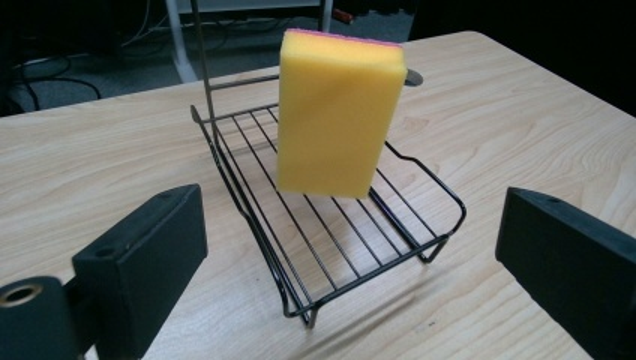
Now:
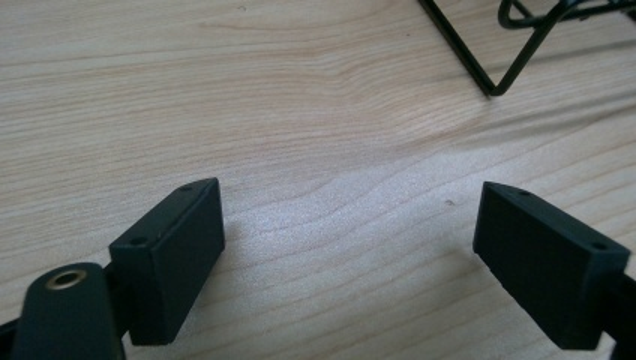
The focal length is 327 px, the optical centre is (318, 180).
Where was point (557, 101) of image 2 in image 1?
[351, 317]
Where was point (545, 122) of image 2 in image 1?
[342, 338]
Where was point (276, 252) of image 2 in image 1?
out of view
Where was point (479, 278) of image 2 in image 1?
out of view
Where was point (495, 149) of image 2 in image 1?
out of view
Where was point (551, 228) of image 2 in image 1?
on the gripper
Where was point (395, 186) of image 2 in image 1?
out of view
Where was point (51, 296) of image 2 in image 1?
on the gripper
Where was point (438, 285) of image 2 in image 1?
out of view
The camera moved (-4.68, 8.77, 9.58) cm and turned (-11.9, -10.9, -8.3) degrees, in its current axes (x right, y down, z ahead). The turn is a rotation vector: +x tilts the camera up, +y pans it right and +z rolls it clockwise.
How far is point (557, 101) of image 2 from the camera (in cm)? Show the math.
In image 1: (351, 317)
Lens distortion: small
Without the rotation = (351, 317) rotated by (11.9, 10.9, 8.3) degrees = (397, 253)
Disparity in x = 397 - 557 = -160 px
Pixels from centre = 397 - 318 = 79 px
Depth = (focal length · move right - pixels from centre · move ahead) / disparity = (327 · (-4.68) - 79 · 9.58) / (-160) = (-1530.36 - 756.82) / (-160) = -2287.18 / (-160) = 14.3 cm
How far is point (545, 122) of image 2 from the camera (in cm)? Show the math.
In image 1: (342, 338)
Lens distortion: small
Without the rotation = (342, 338) rotated by (11.9, 10.9, 8.3) degrees = (384, 270)
Disparity in x = 384 - 545 = -161 px
Pixels from centre = 384 - 318 = 66 px
Depth = (focal length · move right - pixels from centre · move ahead) / disparity = (327 · (-4.68) - 66 · 9.58) / (-161) = (-1530.36 - 632.28) / (-161) = -2162.64 / (-161) = 13.4 cm
